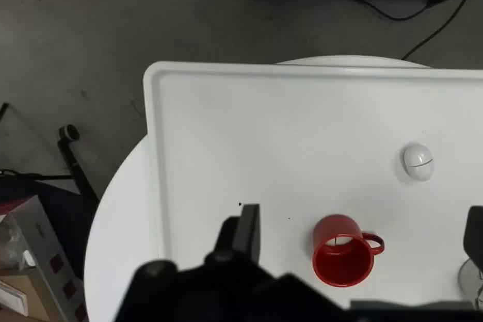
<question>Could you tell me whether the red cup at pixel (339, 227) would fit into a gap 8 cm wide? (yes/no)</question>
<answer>No.</answer>
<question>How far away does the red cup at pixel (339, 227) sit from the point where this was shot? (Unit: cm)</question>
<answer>60.2 cm.</answer>
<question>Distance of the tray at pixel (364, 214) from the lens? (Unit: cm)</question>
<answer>62.9 cm.</answer>
